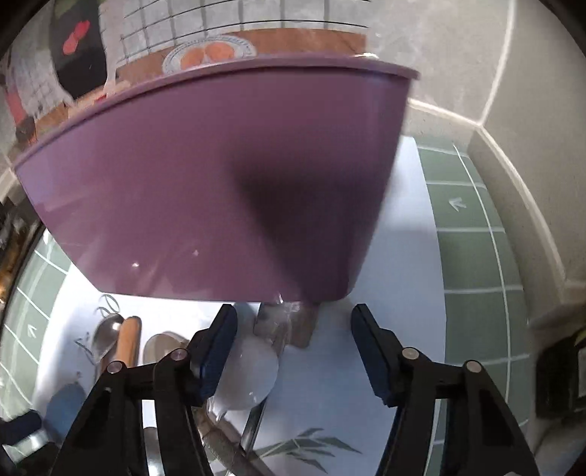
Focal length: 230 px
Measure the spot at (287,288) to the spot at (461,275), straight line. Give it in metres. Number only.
0.116

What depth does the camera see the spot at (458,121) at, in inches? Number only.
7.1

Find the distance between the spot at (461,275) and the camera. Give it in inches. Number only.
4.9

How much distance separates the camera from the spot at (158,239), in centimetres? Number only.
8.0

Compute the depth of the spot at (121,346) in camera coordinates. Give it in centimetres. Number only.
10.4

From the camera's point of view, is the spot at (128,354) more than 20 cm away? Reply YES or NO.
NO.

